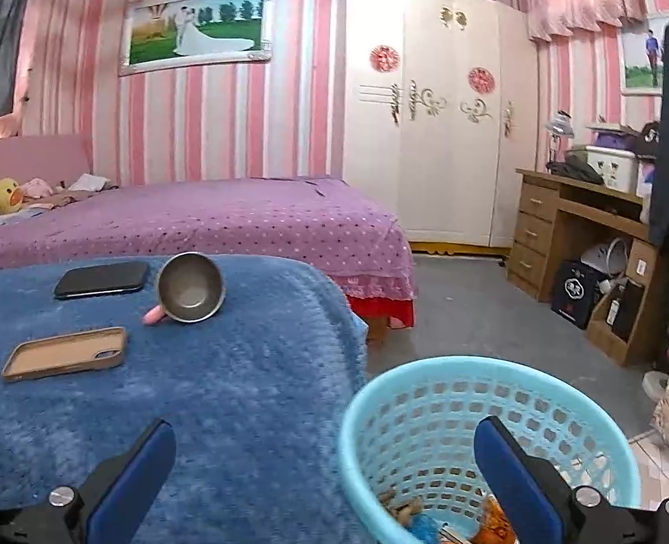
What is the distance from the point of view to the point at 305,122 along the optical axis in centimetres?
289.8

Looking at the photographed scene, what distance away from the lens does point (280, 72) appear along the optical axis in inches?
107.47

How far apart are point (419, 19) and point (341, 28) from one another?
2.022 ft

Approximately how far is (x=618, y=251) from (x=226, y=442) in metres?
1.99

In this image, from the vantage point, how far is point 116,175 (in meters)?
2.79

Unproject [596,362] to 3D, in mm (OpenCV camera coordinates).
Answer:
(1155, 359, 1268)

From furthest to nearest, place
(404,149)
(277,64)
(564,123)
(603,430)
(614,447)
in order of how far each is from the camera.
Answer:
(277,64) → (404,149) → (564,123) → (603,430) → (614,447)

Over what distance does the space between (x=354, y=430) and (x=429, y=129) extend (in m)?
2.56

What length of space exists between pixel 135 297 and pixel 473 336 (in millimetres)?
1366

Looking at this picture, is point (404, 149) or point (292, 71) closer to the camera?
point (404, 149)

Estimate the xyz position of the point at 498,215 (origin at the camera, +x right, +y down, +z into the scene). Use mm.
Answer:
(1286, -468, 2672)

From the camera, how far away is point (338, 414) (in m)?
0.28

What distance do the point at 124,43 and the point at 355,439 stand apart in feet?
11.76

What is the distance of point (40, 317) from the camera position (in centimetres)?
38.7

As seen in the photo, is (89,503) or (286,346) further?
(286,346)

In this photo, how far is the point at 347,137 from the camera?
7.836 ft

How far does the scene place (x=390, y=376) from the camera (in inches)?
12.31

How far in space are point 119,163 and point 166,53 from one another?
41.57 inches

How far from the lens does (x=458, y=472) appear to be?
1.198 feet

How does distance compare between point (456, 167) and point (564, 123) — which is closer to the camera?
point (564, 123)

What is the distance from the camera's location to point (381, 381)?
305 millimetres

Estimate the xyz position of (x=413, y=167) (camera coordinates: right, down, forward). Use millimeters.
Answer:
(564, -749, 2508)

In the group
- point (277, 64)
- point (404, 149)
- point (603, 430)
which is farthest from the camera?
point (277, 64)
